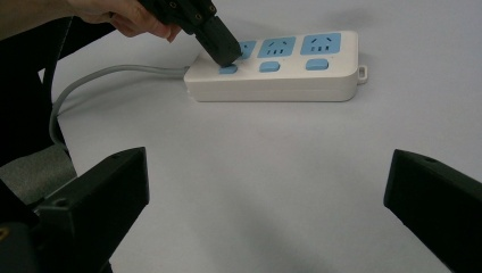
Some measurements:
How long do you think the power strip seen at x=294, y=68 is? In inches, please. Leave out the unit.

6.8

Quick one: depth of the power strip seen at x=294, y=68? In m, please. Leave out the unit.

0.214

